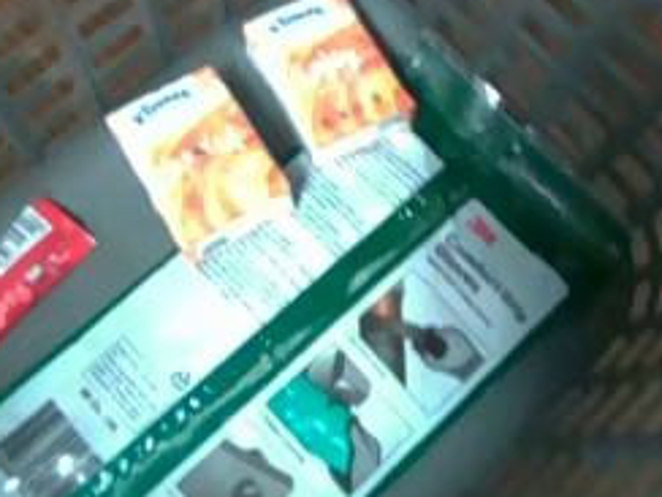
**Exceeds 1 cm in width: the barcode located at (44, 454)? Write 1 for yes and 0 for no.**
1

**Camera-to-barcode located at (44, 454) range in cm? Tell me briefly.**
Around 35.1 cm.

